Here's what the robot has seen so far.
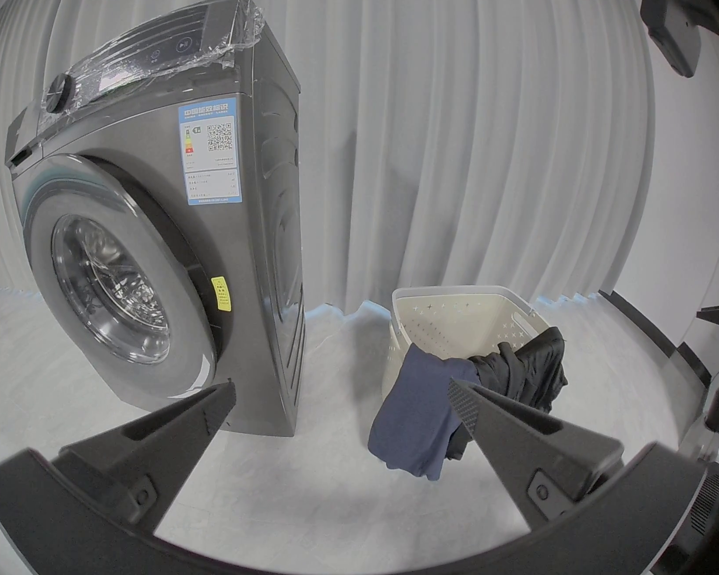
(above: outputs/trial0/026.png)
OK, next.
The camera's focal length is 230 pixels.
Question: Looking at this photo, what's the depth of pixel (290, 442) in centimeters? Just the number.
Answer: 53.4

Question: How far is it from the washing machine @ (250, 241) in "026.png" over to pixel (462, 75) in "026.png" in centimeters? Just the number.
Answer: 88.7

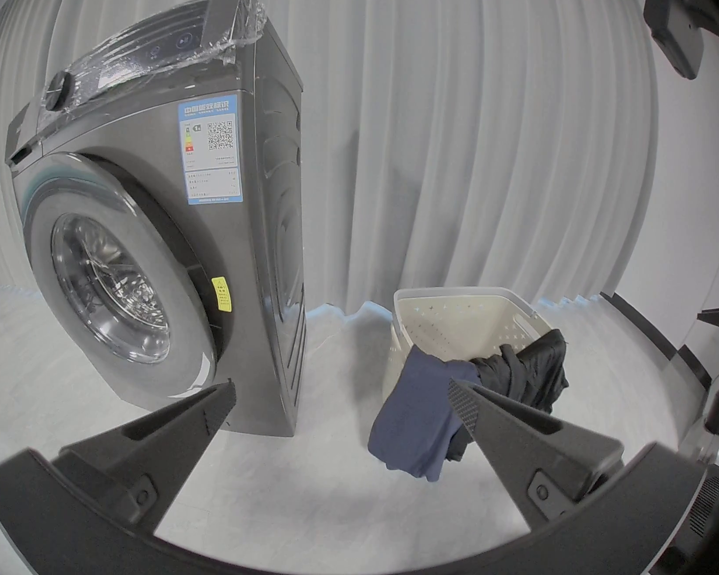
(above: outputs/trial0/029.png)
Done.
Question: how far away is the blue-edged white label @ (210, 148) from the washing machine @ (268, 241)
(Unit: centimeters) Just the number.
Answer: 13.6

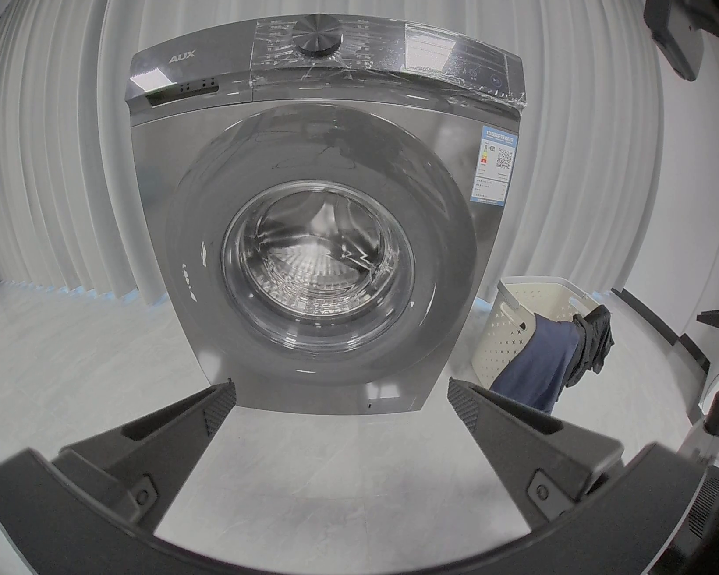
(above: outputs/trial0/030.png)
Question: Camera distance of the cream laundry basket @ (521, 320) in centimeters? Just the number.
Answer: 55.7

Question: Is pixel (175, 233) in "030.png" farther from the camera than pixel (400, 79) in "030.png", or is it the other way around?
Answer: pixel (175, 233) in "030.png"

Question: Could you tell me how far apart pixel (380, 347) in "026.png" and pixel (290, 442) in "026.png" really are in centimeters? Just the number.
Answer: 46.6

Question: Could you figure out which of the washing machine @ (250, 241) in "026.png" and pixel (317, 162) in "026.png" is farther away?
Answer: pixel (317, 162) in "026.png"

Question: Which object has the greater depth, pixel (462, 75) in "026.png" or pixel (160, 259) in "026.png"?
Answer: pixel (462, 75) in "026.png"

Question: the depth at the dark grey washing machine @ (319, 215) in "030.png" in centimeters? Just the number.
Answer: 32.1

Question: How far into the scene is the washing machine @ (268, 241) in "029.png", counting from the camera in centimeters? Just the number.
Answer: 28.2

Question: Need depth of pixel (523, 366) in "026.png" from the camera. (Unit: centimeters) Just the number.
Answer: 40.0

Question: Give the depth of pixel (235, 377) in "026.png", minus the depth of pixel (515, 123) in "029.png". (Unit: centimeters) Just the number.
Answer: -26.3

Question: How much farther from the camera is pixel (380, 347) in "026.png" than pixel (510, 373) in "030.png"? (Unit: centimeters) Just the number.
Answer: 33.2

